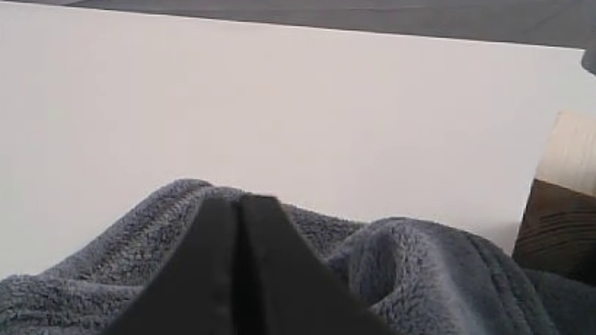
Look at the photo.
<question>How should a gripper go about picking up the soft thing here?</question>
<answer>Pinch a raised fold of the fabric firmly and lift it slowly so it doesn't slip out.</answer>
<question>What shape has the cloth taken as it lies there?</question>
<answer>A loose, crumpled heap with rounded folds</answer>
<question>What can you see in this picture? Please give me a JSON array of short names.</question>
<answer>["grey towel", "white tabletop", "dark gripper fingers", "brown wooden-looking object"]</answer>
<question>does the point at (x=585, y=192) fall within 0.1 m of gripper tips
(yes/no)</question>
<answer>no</answer>
